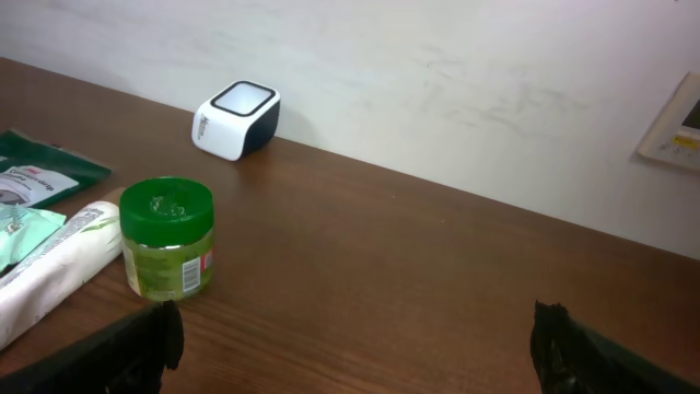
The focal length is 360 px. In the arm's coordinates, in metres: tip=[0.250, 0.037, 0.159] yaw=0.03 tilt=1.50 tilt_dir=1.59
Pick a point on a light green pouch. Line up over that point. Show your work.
Light green pouch: at (27, 224)
Spot straight below the gripper: below the image
Gap right in the image ≈ -0.226 m
Gap up in the image ≈ 0.157 m
Image right, in the arm's axes = (cos(yaw), sin(yaw)) = (cos(0.03), sin(0.03)) = (1.000, 0.030)
Image up, in the arm's axes = (-sin(yaw), cos(yaw)) = (-0.030, 1.000)
Move = gap right · image right + gap up · image up = -0.226 · (1.000, 0.030) + 0.157 · (-0.030, 1.000) = (-0.231, 0.150) m
New position = tip + move = (0.250, 0.037) + (-0.231, 0.150) = (0.019, 0.187) m
Distance to move = √((-0.231)² + 0.150²) = 0.275 m
Lined up before the move (within 0.02 m)? 0.275 ≥ 0.02, so no
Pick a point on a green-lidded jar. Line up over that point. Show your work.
Green-lidded jar: at (166, 204)
Spot straight below the gripper: below the image
Gap right in the image ≈ -0.123 m
Gap up in the image ≈ 0.163 m
Image right, in the arm's axes = (cos(yaw), sin(yaw)) = (cos(0.03), sin(0.03)) = (1.000, 0.030)
Image up, in the arm's axes = (-sin(yaw), cos(yaw)) = (-0.030, 1.000)
Move = gap right · image right + gap up · image up = -0.123 · (1.000, 0.030) + 0.163 · (-0.030, 1.000) = (-0.128, 0.159) m
New position = tip + move = (0.250, 0.037) + (-0.128, 0.159) = (0.122, 0.196) m
Distance to move = √((-0.128)² + 0.159²) = 0.204 m
Lined up before the move (within 0.02 m)? 0.204 ≥ 0.02, so no
